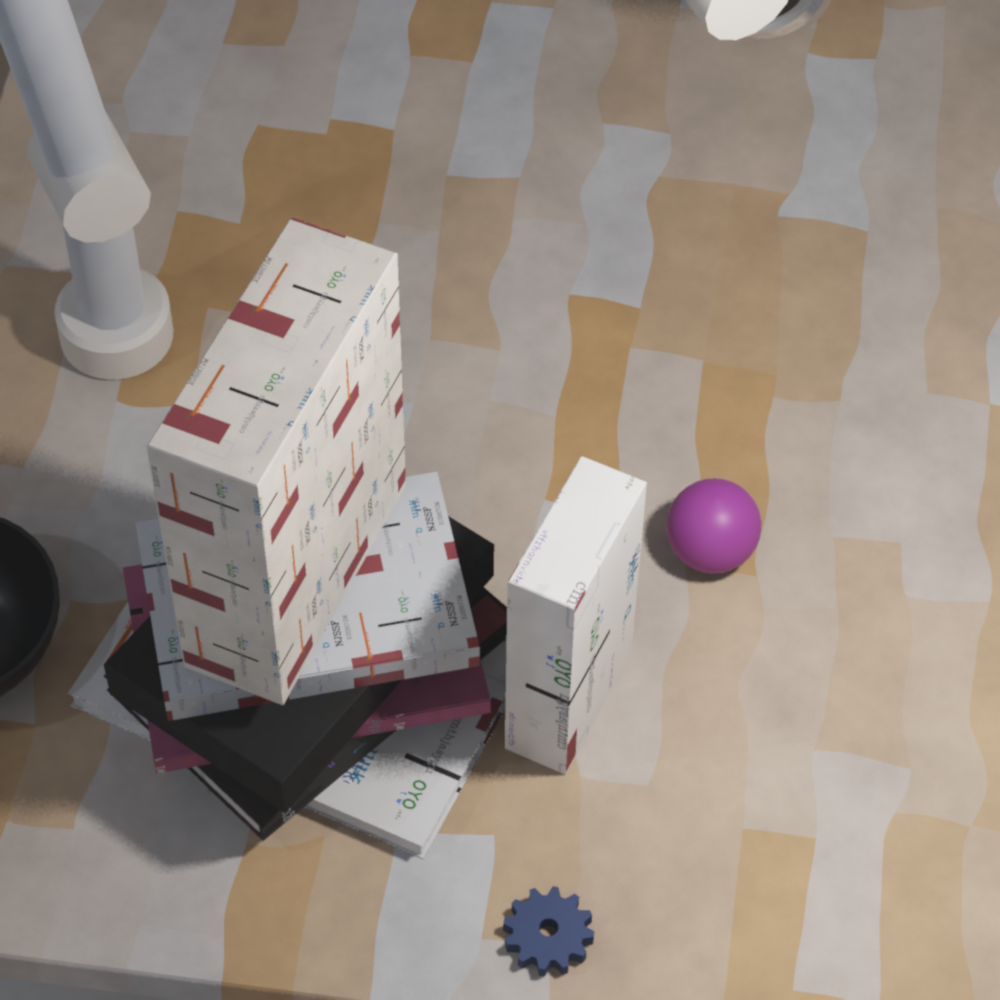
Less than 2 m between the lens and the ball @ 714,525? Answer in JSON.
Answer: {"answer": true}
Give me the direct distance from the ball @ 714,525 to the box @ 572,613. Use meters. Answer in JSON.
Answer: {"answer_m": 0.20}
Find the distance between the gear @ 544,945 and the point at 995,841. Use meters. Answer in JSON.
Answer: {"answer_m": 0.27}
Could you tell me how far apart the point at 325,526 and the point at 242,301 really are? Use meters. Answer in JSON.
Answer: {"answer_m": 0.14}
